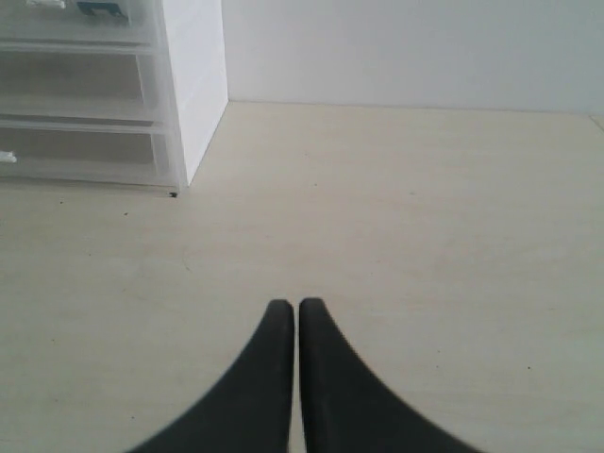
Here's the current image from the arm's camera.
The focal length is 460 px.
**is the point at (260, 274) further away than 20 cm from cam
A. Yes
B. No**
A. Yes

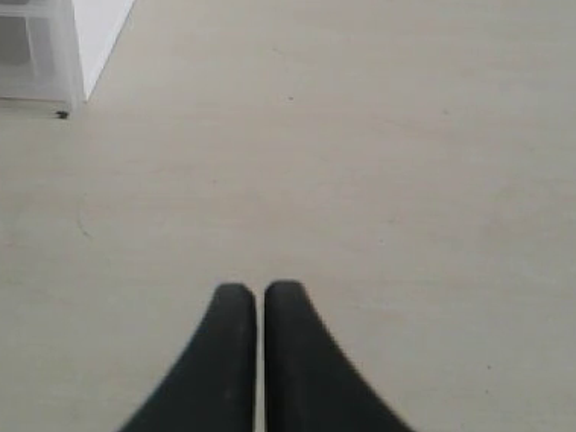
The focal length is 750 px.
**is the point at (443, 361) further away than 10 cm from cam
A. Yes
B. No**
A. Yes

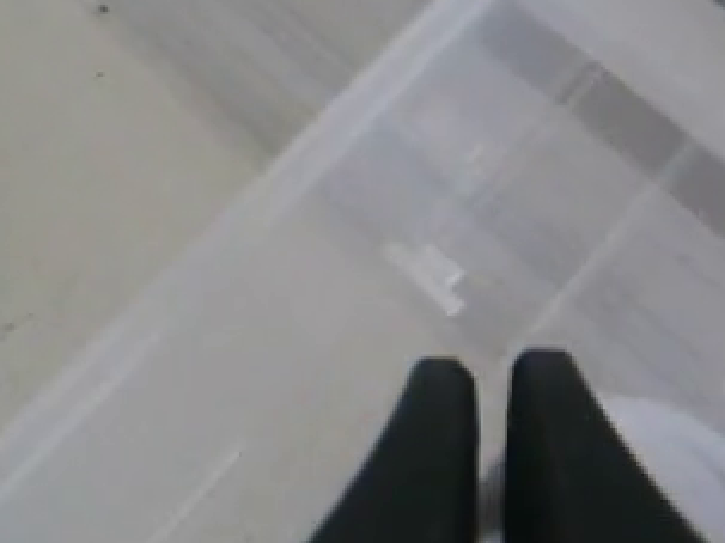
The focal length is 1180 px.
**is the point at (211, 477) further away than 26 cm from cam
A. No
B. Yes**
B. Yes

